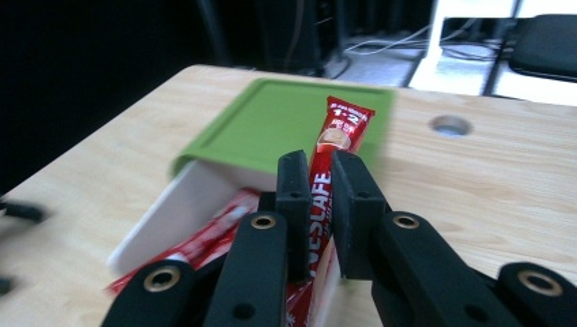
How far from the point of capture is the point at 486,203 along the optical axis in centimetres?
30.2

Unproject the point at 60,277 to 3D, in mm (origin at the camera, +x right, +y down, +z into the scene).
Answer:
(-243, 122, 313)

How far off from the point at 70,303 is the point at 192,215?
174 millimetres

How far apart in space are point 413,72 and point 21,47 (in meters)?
1.658

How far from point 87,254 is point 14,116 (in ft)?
2.062

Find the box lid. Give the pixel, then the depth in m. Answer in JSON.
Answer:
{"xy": [272, 128], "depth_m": 0.242}

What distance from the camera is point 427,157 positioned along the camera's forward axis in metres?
0.361

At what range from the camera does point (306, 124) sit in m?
0.239

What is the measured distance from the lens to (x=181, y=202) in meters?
0.229

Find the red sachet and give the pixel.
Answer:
(331, 164)

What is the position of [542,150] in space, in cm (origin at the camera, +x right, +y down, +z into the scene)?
(29.7, -1.5, 34.2)

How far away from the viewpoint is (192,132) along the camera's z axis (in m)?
0.479

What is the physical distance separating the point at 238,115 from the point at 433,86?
1512mm

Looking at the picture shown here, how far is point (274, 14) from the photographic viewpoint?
1.552m

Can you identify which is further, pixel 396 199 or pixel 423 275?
pixel 396 199

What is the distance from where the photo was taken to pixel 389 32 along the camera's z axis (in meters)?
1.964

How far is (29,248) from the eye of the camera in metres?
0.349

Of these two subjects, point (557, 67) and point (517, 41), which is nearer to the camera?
point (557, 67)

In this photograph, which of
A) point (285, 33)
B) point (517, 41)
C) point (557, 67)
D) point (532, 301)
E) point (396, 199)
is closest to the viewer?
point (532, 301)
